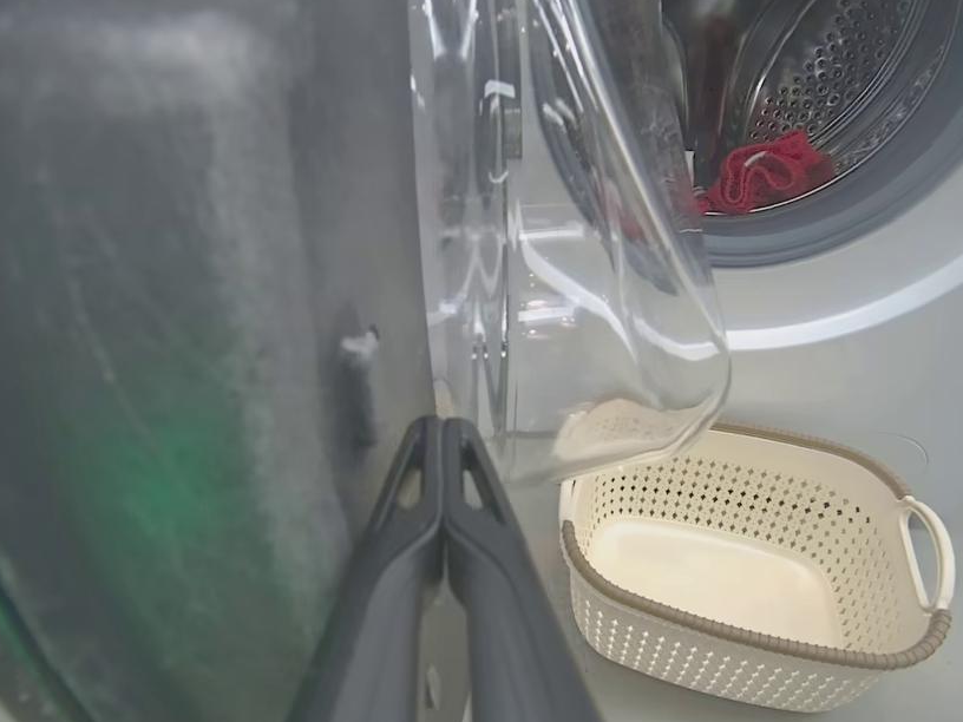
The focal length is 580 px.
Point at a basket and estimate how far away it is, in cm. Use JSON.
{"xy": [741, 558], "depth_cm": 59.7}
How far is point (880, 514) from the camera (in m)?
0.483
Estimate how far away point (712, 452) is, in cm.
57.7
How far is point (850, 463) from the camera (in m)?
0.520
